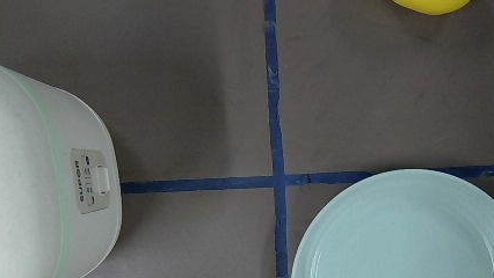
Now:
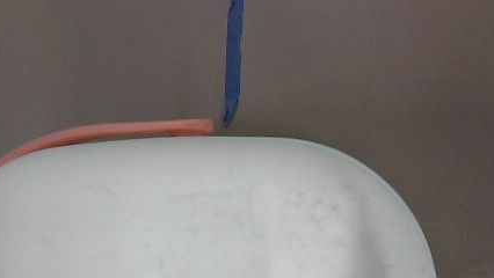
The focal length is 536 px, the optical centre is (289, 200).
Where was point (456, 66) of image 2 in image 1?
[147, 23]
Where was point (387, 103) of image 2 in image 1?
[103, 53]
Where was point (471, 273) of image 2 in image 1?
[177, 173]
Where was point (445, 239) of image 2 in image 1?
[156, 149]
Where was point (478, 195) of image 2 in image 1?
[175, 114]
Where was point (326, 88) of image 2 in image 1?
[57, 45]
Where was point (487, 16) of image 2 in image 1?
out of view
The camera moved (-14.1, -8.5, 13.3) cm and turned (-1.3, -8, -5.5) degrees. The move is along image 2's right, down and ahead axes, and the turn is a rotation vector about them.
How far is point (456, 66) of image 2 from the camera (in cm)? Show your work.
Match in image 1: (147, 23)
Lens distortion: small
Corrected for the turn = (147, 23) rotated by (1.3, 8, 5.5) degrees = (242, 5)
Parallax in x = 242 − 456 = -214 px
Pixels from centre = 242 − 289 = -47 px
Depth = (focal length × move right − pixels from centre × move ahead) ÷ parallax = (536 × (-14.1) − (-47) × 13.3) ÷ (-214) = (-7557.6 − (-625.1)) ÷ (-214) = -6932.5 ÷ (-214) = 32.4 cm
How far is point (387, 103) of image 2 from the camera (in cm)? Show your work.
Match in image 1: (103, 53)
Lens distortion: small
Corrected for the turn = (103, 53) rotated by (1.3, 8, 5.5) degrees = (197, 32)
Parallax in x = 197 − 387 = -190 px
Pixels from centre = 197 − 289 = -92 px
Depth = (focal length × move right − pixels from centre × move ahead) ÷ parallax = (536 × (-14.1) − (-92) × 13.3) ÷ (-190) = (-7557.6 − (-1223.6)) ÷ (-190) = -6334 ÷ (-190) = 33.3 cm
